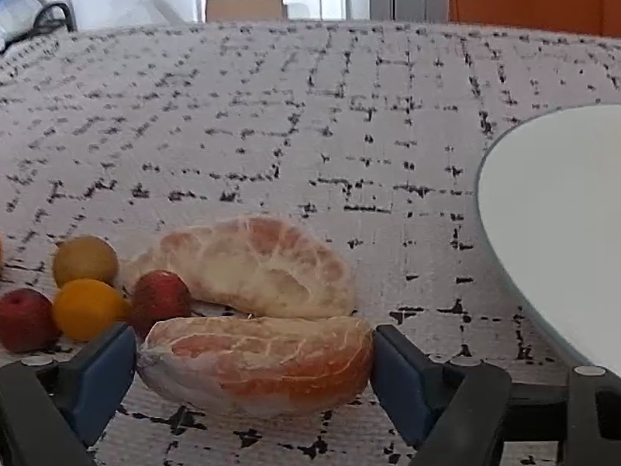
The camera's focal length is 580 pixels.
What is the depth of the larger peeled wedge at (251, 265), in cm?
22.7
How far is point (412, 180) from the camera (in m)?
0.27
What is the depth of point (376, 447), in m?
0.16
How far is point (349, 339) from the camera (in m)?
0.13
